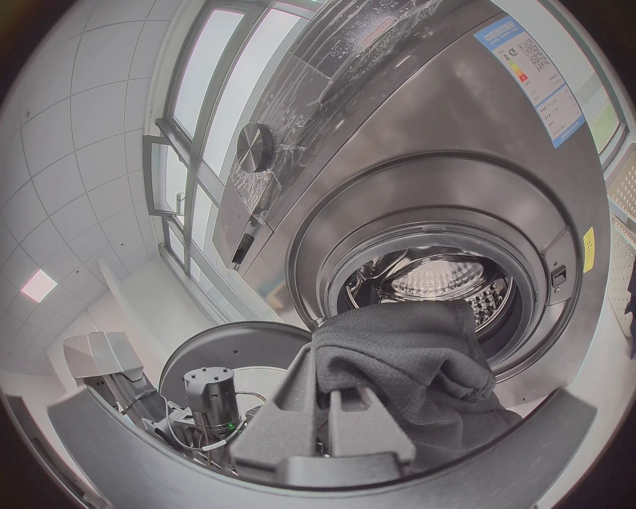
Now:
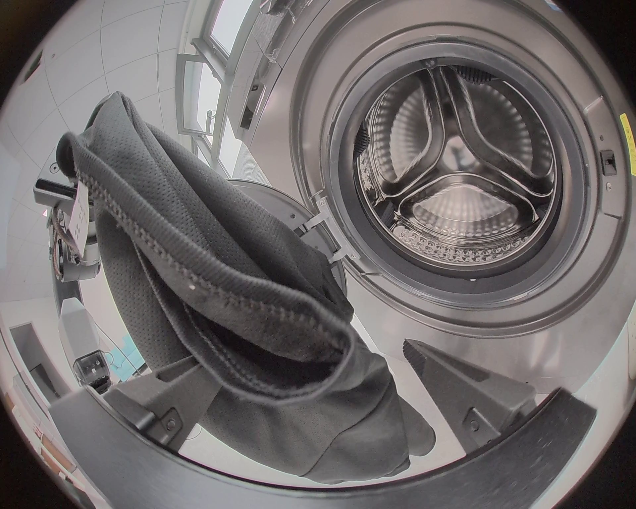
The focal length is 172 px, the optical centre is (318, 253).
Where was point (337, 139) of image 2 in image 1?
[334, 293]
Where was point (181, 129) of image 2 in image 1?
[151, 210]
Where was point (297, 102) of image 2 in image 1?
[292, 260]
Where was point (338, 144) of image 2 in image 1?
[335, 295]
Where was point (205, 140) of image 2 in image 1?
[176, 220]
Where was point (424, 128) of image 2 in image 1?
hidden
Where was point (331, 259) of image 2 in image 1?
hidden
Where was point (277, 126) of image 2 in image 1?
[273, 272]
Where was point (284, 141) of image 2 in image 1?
[281, 283]
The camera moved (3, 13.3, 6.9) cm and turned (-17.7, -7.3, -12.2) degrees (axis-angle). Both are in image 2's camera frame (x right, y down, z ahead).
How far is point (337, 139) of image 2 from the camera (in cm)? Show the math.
In image 1: (334, 293)
Lens distortion: too large to triangulate
Estimated depth ≈ 19.3 cm
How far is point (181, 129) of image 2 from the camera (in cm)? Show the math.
In image 1: (151, 210)
Lens distortion: too large to triangulate
Estimated depth ≈ 177.9 cm
